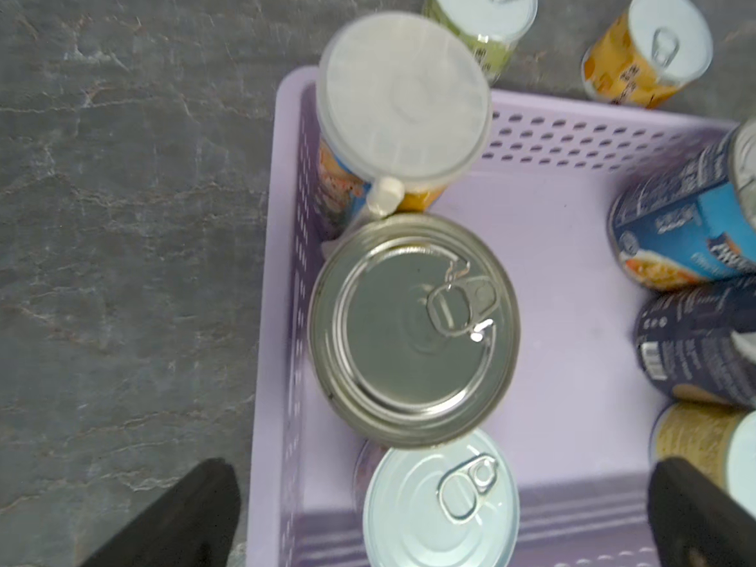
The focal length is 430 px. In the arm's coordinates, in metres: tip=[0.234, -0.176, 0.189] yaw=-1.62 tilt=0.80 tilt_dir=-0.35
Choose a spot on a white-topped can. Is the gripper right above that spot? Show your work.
White-topped can: at (442, 522)
Where the gripper would land: (383, 438)
Error right in the image ≈ 0.037 m
Error up in the image ≈ -0.041 m
Image right, in the arm's axes = (cos(yaw), sin(yaw)) = (cos(-1.62), sin(-1.62)) = (-0.049, -0.999)
Image up, in the arm's axes = (-sin(yaw), cos(yaw)) = (0.999, -0.049)
Move = error right × image right + error up × image up = 0.037 × (-0.049, -0.999) + (-0.041) × (0.999, -0.049) = (-0.043, -0.035) m
Target = tip + move = (0.234, -0.176) + (-0.043, -0.035) = (0.191, -0.211) m
Length of the move = √((-0.043)² + (-0.035)²) = 0.055 m
Lined up (within 0.02 m)? 0.055 ≥ 0.02, so no
